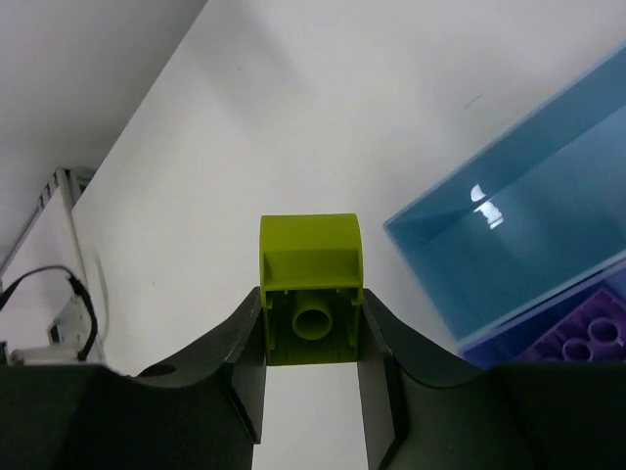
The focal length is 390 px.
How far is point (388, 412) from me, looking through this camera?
Approx. 0.078 m
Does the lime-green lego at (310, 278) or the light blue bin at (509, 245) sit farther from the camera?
The light blue bin
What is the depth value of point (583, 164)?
Approx. 0.219 m
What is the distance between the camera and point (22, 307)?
Approx. 0.660 m
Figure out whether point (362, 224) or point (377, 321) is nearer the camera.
Point (377, 321)
